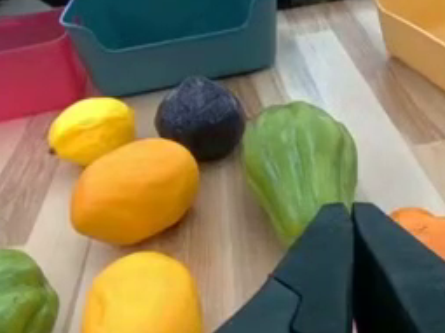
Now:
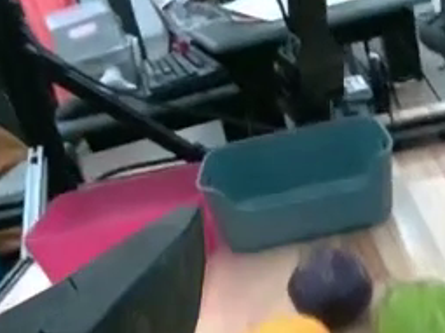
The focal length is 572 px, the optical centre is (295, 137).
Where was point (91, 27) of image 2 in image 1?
out of view
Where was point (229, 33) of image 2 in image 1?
out of view
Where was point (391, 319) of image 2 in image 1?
[257, 139]
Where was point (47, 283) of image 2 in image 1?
out of view
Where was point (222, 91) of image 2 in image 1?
out of view
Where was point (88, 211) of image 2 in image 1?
out of view
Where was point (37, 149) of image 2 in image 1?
out of view
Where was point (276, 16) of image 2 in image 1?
out of view
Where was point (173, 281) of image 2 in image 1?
on the gripper
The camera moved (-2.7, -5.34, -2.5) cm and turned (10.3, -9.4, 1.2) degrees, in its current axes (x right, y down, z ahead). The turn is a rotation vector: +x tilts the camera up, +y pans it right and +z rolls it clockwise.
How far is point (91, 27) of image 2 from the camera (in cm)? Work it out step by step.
In image 1: out of view, so can't triangulate
Depth ~ 117.0 cm
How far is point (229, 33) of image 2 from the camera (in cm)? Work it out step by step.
In image 1: out of view, so can't triangulate
Depth ~ 116.7 cm
